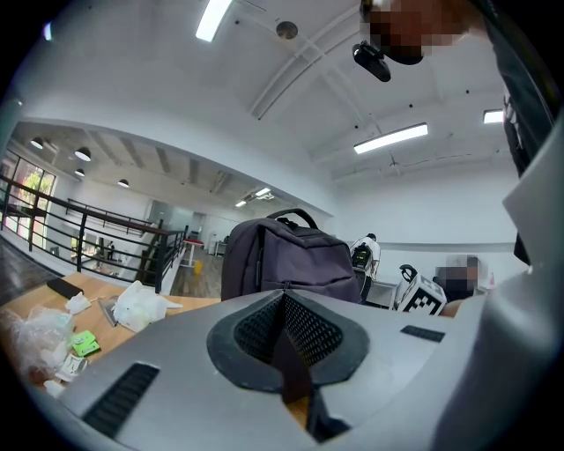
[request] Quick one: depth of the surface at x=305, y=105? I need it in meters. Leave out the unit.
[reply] 1.84
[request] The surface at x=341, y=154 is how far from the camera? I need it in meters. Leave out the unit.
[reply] 2.74
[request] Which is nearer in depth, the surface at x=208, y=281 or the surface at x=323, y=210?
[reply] surface at x=208, y=281
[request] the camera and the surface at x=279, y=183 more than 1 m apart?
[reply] yep
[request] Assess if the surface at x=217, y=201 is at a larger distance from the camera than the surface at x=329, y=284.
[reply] yep
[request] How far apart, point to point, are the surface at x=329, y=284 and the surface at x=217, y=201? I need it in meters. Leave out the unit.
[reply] 5.67
